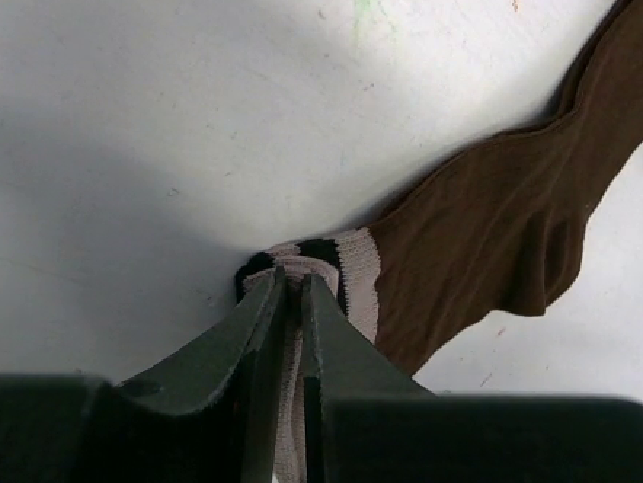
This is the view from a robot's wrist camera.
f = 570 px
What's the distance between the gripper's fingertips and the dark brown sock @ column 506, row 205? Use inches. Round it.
4 inches
